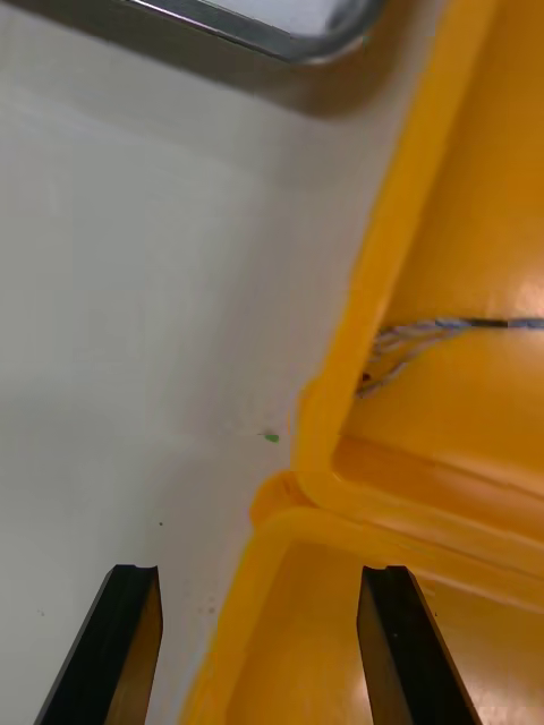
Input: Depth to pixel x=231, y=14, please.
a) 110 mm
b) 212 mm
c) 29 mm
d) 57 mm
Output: b
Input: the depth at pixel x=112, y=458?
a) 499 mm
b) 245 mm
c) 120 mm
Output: b
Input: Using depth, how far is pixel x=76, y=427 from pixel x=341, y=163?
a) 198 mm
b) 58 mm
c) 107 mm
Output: a
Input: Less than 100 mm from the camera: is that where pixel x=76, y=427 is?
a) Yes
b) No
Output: b
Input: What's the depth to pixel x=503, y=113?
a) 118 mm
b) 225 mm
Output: b
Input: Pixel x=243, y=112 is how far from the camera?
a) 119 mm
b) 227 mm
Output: b
